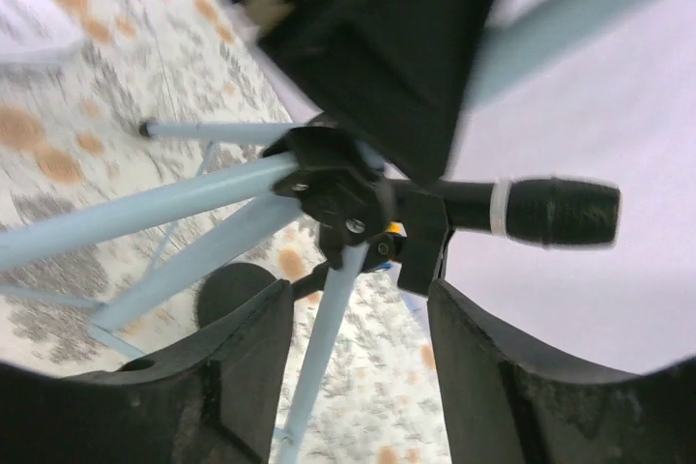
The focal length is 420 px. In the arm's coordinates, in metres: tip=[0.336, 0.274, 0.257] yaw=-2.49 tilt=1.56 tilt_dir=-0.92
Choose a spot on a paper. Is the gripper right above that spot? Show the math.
Paper: at (3, 31)
Where the gripper would land: (87, 422)
Offset right in the image ≈ -0.180 m
Offset up in the image ≈ 0.270 m
Image right, in the arm's axes = (cos(yaw), sin(yaw)) = (cos(-2.49), sin(-2.49)) = (-0.795, -0.606)
Image up, in the arm's axes = (-sin(yaw), cos(yaw)) = (0.606, -0.795)
Move = offset right × image right + offset up × image up = -0.180 × (-0.795, -0.606) + 0.270 × (0.606, -0.795) = (0.307, -0.106) m
New position = tip + move = (0.336, 0.274) + (0.307, -0.106) = (0.643, 0.168) m
Length of the move = √(0.307² + (-0.106)²) = 0.325 m
Lined up (within 0.02 m)? 0.325 ≥ 0.02, so no
